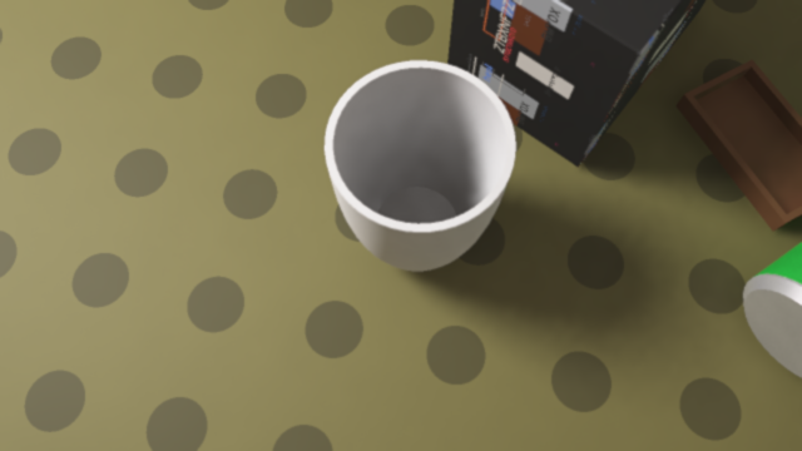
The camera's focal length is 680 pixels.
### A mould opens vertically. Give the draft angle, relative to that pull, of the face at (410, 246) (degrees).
Around 1°.

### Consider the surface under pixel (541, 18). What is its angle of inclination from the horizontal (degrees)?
Around 90°.

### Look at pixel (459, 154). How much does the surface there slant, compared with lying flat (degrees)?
Around 81°.

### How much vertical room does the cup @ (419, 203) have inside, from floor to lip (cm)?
Around 8.2 centimeters.

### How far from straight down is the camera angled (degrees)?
Around 20°.

